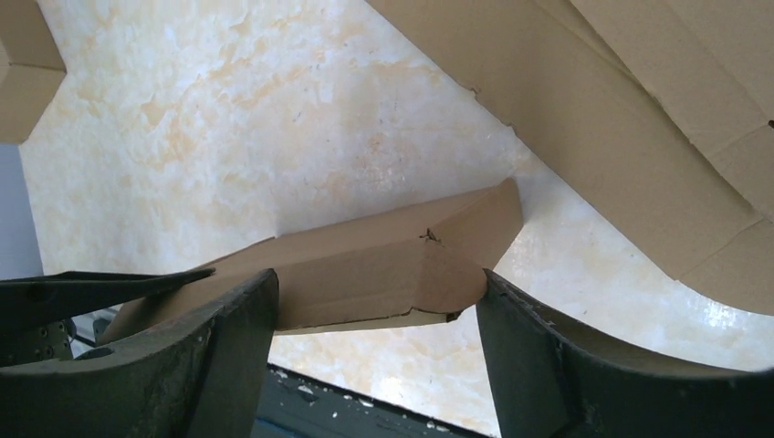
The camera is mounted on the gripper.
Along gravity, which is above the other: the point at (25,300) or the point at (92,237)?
the point at (25,300)
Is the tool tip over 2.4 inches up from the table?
yes
